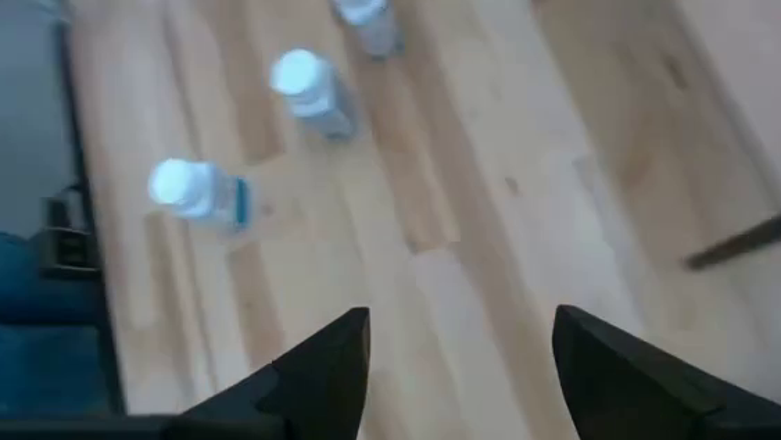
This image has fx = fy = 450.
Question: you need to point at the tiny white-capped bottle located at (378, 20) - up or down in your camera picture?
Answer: Up

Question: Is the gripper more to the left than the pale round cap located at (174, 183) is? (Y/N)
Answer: N

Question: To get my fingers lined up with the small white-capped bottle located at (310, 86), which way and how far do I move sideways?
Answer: 99 mm to the left

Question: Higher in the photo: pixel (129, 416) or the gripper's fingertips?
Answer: The gripper's fingertips

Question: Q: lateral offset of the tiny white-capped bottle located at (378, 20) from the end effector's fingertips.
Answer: 47 mm to the left

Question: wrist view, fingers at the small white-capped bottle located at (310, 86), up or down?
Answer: Up

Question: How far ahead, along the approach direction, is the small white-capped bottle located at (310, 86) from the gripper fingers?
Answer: About 284 mm

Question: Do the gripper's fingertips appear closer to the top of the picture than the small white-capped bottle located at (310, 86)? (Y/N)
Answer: N

